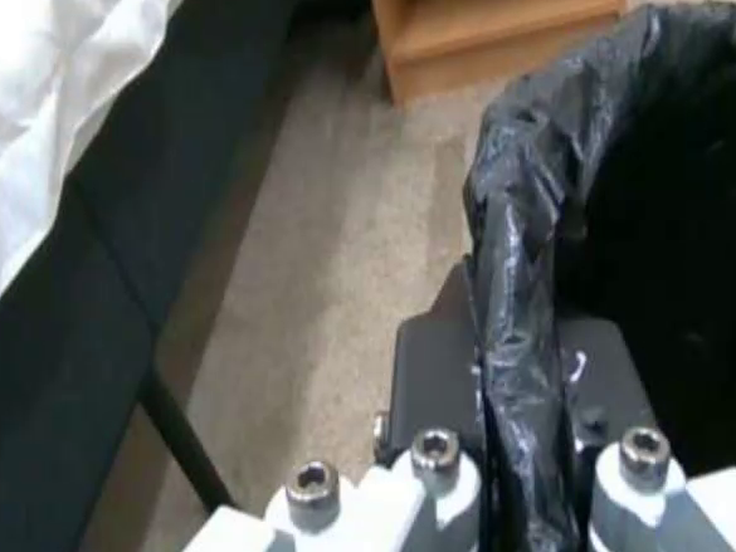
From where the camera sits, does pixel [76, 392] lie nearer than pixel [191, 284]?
Yes
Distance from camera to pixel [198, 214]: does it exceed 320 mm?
Yes
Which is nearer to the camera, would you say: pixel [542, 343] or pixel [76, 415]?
pixel [542, 343]
